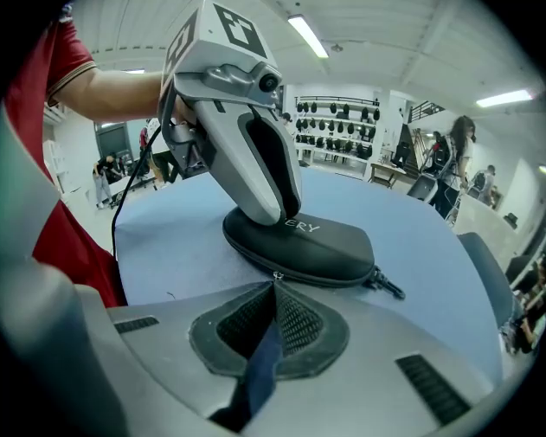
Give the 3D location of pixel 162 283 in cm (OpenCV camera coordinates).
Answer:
(-12.2, 7.2, 11.0)

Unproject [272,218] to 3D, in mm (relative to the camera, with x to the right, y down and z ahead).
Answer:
(-1, 0, 86)

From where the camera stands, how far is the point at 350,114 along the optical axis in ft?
7.340

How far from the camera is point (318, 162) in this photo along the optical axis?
371.4cm

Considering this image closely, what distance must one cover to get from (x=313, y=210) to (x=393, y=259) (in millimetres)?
156

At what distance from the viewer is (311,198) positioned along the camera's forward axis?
0.287 m

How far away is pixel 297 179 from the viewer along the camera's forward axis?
11.6 centimetres

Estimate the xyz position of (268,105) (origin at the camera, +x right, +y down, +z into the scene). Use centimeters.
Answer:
(-0.5, -11.5, 10.7)

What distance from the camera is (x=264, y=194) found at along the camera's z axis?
0.265 ft

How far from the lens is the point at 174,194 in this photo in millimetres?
299

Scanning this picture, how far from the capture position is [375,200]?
29.6cm

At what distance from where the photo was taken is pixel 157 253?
0.464ft

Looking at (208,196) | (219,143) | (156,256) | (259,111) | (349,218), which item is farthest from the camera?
(208,196)

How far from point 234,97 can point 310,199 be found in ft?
0.788

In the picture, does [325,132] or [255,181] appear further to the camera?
[325,132]

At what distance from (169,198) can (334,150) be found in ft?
11.670

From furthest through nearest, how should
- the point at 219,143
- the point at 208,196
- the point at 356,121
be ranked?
the point at 356,121 → the point at 208,196 → the point at 219,143

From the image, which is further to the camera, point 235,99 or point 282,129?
point 282,129

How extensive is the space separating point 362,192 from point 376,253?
246mm

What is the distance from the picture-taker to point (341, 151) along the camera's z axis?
9.147 feet

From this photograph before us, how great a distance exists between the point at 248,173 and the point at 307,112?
376.4cm

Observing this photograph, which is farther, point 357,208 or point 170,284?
point 357,208

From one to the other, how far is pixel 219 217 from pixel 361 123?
11.661 feet
